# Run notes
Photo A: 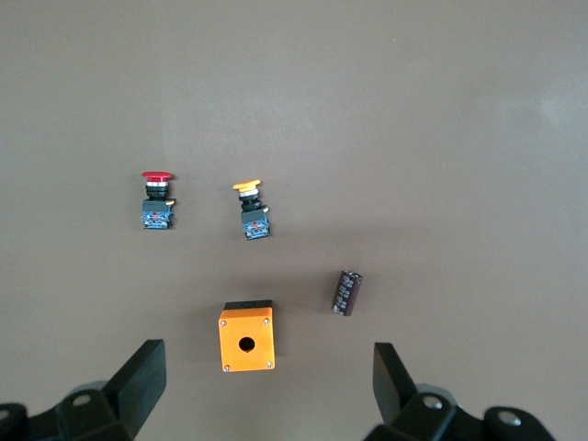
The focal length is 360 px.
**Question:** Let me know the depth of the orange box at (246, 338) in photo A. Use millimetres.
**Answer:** 503 mm

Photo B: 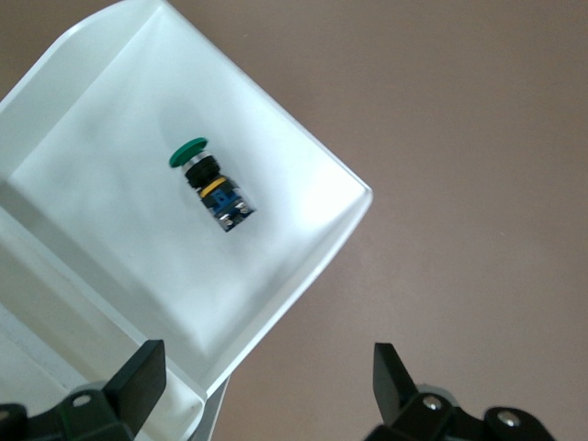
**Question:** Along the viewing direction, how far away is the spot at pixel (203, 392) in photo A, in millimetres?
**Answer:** 559 mm

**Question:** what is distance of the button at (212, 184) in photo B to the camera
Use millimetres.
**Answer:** 289 mm

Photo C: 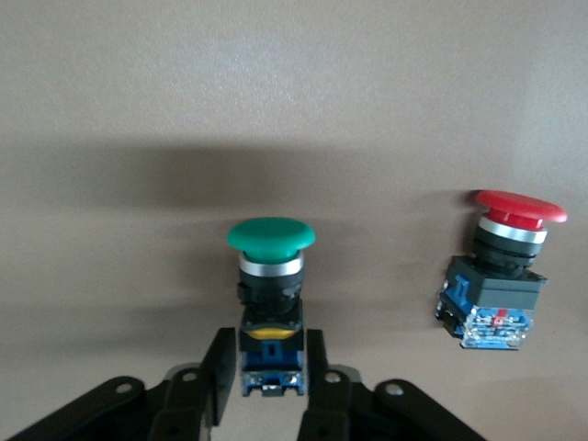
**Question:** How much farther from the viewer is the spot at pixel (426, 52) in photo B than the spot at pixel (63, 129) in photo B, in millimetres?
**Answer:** 63 mm

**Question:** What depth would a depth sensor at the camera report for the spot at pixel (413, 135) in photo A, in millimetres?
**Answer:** 510 mm

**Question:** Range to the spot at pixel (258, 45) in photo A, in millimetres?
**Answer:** 482 mm

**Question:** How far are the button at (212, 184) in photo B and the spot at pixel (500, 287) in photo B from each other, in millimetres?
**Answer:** 342 mm

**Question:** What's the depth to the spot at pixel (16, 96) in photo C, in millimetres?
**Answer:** 148 mm

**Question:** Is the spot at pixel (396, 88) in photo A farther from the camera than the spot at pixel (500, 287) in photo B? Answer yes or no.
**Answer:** Yes

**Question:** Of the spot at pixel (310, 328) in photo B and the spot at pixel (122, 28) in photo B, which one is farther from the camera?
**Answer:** The spot at pixel (310, 328) in photo B

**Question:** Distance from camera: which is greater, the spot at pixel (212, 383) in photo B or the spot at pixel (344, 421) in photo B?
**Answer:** The spot at pixel (344, 421) in photo B

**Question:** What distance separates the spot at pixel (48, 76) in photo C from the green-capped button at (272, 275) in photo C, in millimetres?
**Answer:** 126 mm

